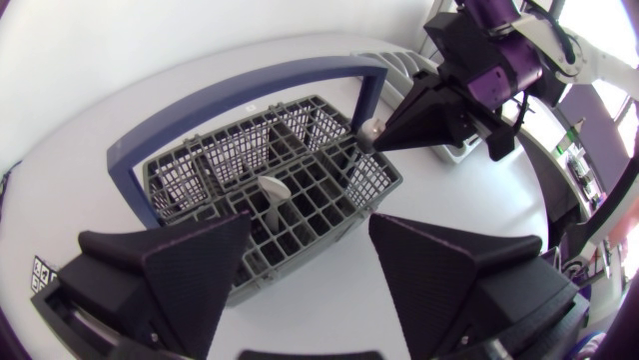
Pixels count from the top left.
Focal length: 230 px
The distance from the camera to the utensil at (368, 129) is 21.5 cm.
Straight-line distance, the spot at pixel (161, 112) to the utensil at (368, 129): 17.9 cm.
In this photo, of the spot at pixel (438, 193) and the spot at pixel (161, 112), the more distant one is the spot at pixel (438, 193).
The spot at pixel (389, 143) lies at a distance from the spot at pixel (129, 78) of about 60.7 cm.
